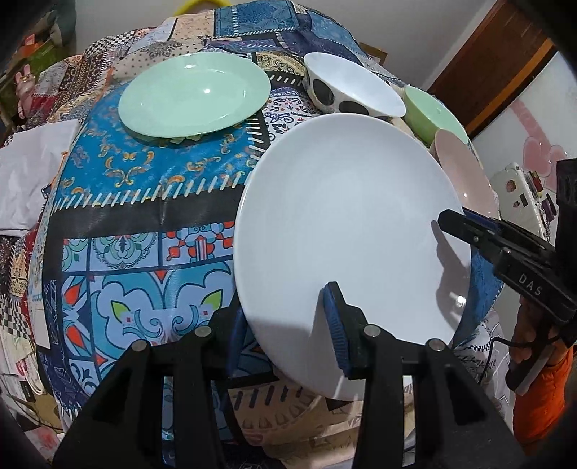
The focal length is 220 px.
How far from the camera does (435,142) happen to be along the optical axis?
0.190 m

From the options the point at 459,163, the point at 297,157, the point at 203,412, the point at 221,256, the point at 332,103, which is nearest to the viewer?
the point at 203,412

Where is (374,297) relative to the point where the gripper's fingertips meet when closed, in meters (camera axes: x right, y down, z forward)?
(0.057, 0.008, 0.005)

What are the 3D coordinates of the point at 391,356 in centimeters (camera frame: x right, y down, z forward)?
(3.4, 4.1, 6.0)

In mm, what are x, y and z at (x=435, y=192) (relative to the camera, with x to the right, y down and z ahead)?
(128, -36, 162)

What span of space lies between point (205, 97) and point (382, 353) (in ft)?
0.900

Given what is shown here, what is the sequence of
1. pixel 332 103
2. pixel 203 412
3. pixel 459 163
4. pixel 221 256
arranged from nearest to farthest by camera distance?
pixel 203 412 < pixel 221 256 < pixel 332 103 < pixel 459 163

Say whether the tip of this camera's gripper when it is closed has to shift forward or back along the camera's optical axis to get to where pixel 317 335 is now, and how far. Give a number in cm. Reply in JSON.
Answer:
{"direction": "back", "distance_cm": 2.2}

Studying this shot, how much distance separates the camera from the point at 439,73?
135.4 centimetres

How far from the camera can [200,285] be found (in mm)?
142

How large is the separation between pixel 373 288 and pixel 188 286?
0.126 m

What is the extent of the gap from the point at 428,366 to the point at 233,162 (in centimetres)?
18.7

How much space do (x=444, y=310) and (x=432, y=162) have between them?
0.410 feet

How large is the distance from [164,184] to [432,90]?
249.0cm

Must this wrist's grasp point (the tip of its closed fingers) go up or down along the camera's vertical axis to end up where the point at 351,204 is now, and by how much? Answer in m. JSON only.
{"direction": "up", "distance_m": 0.055}

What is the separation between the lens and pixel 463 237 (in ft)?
0.430

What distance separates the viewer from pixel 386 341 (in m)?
0.069

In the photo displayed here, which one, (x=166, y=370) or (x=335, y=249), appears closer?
(x=166, y=370)

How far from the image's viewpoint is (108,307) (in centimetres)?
11.3

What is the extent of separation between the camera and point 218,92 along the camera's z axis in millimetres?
213

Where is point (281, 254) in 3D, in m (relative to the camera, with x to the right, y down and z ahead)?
(-0.004, 0.011, 0.116)

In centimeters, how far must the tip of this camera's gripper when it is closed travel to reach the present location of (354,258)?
4.8

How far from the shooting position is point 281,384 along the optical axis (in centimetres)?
11.6

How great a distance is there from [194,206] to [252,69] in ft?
0.672

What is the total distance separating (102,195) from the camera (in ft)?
0.447

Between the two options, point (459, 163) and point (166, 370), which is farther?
point (459, 163)

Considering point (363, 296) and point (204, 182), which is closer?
point (363, 296)
